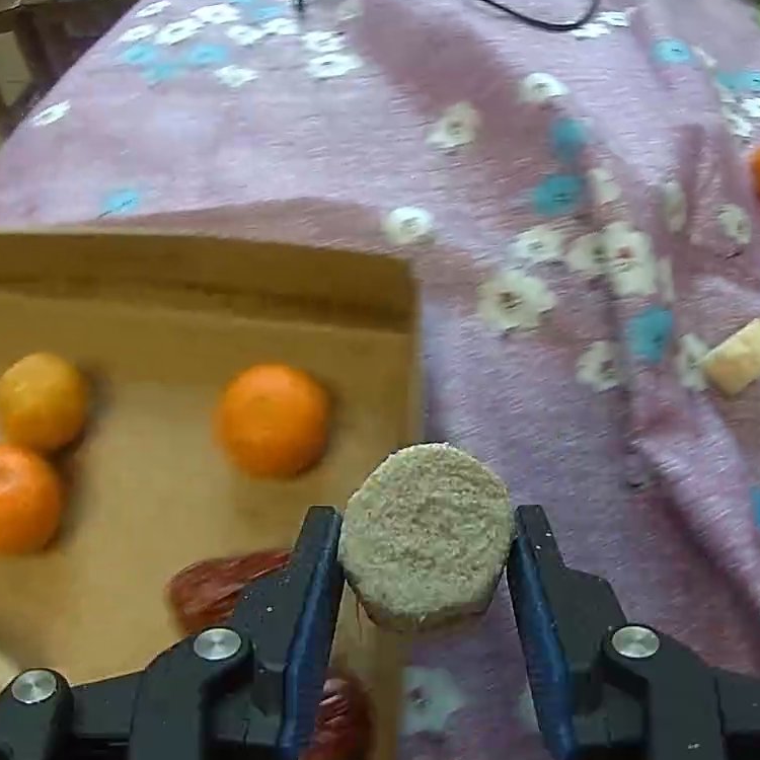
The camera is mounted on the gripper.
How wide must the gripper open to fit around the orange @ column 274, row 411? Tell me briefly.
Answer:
It's about 3.5 centimetres across.
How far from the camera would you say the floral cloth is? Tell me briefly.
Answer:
24.0 centimetres from the camera.
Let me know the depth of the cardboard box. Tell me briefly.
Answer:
It's 21.8 centimetres away.
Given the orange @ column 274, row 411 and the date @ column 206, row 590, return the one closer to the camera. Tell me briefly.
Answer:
The nearer one is the date.
